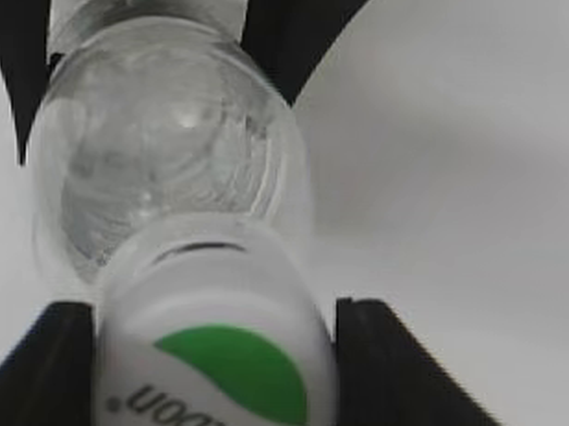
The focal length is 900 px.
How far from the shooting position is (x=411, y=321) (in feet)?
1.037

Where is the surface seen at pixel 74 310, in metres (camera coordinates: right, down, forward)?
(-0.026, 0.012, 0.112)

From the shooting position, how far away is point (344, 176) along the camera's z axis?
0.970 feet

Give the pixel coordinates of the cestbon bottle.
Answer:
(167, 152)

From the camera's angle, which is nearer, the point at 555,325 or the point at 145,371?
the point at 145,371

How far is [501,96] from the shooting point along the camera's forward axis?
299 mm

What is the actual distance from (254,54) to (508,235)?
142 mm

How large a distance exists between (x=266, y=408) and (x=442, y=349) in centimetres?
22.2

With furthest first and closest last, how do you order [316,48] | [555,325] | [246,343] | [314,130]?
[555,325] > [314,130] > [316,48] > [246,343]

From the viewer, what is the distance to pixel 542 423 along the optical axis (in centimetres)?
33.9

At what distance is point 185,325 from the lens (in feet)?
0.349

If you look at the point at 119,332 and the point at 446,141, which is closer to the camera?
the point at 119,332

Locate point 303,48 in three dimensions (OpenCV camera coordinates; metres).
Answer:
(0.004, -0.036, 0.198)

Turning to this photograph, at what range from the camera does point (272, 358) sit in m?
0.107

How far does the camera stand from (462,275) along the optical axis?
0.315 meters

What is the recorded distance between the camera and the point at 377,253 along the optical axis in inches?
12.05

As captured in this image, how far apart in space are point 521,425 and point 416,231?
3.43 inches
